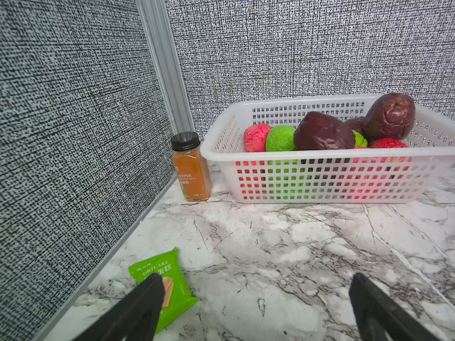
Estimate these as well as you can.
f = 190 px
If the green packet at pixel (179,300) were perfectly sharp in this shot, would any blur on the jar at pixel (190,164) come from it being in front of the focus or behind the focus?

Behind the focus

Assuming they are the same real size, which would fill less of this camera's frame, the green packet at pixel (179,300) or the jar at pixel (190,164)?

The jar

